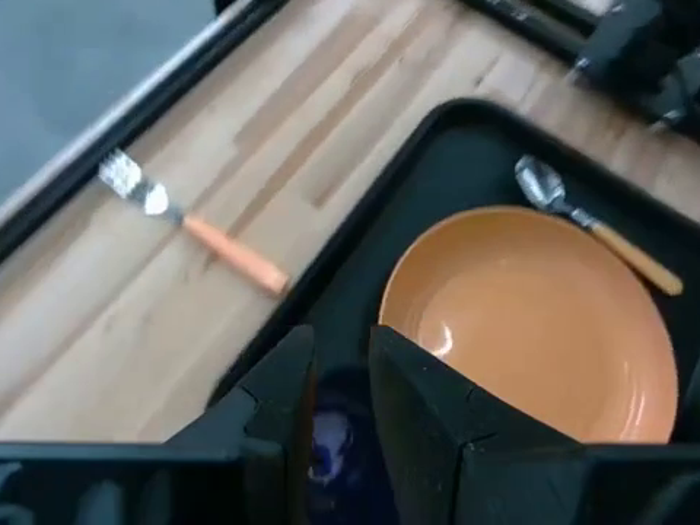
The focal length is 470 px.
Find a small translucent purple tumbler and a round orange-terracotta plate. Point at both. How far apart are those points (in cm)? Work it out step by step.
Small translucent purple tumbler: pixel (331, 439), depth ≈ 37.7 cm
Round orange-terracotta plate: pixel (528, 324), depth ≈ 42.5 cm
Offset in the image plane ≈ 20.0 cm
Depth offset = 42.5 - 37.7 = 4.8 cm
Straight-line distance = √(offset in the image plane² + depth offset²) = √(20.0² + 4.8²) = 20.6 cm
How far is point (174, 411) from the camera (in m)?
0.378
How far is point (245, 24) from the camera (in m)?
0.509
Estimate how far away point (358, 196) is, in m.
0.460
